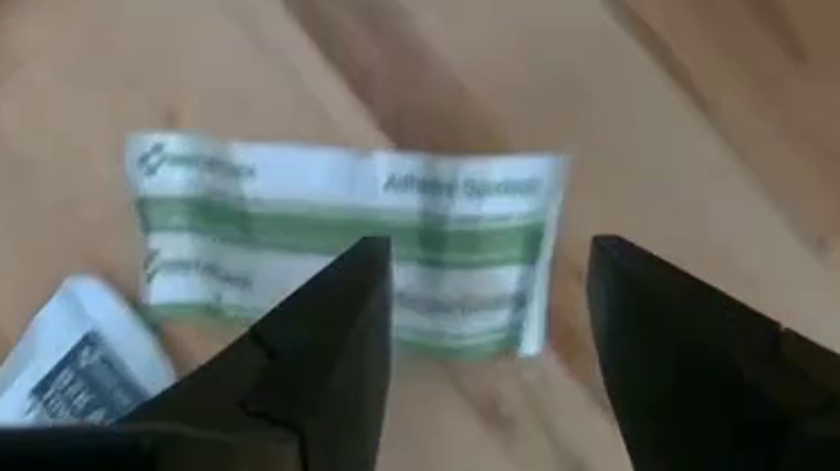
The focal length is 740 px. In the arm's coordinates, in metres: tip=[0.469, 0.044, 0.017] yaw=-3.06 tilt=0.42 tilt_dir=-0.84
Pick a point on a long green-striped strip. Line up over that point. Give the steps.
Long green-striped strip: at (445, 242)
Going straight down, the gripper lands at: (518, 240)
Error right in the picture ≈ -0.013 m
Error up in the picture ≈ -0.001 m
Picture right, in the arm's axes = (cos(yaw), sin(yaw)) = (cos(-3.06), sin(-3.06)) = (-0.997, -0.082)
Picture up, in the arm's axes = (-sin(yaw), cos(yaw)) = (0.082, -0.997)
Move = error right · picture right + error up · picture up = -0.013 · (-0.997, -0.082) + (-0.001) · (0.082, -0.997) = (0.013, 0.002) m
New position = tip + move = (0.469, 0.044) + (0.013, 0.002) = (0.482, 0.046) m
Length of the move = √(0.013² + 0.002²) = 0.013 m
Lined up before the move (within 0.02 m)? 0.013 < 0.02, so yes
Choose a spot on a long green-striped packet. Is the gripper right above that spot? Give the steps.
Long green-striped packet: at (251, 208)
Going straight down, the gripper lands at: (518, 240)
Error right in the picture ≈ -0.049 m
Error up in the picture ≈ 0.004 m
Picture right, in the arm's axes = (cos(yaw), sin(yaw)) = (cos(-3.06), sin(-3.06)) = (-0.997, -0.082)
Picture up, in the arm's axes = (-sin(yaw), cos(yaw)) = (0.082, -0.997)
Move = error right · picture right + error up · picture up = -0.049 · (-0.997, -0.082) + 0.004 · (0.082, -0.997) = (0.049, 0.000) m
New position = tip + move = (0.469, 0.044) + (0.049, 0.000) = (0.518, 0.044) m
Length of the move = √(0.049² + 0.000²) = 0.049 m
Lined up (within 0.02 m)? 0.049 ≥ 0.02, so no
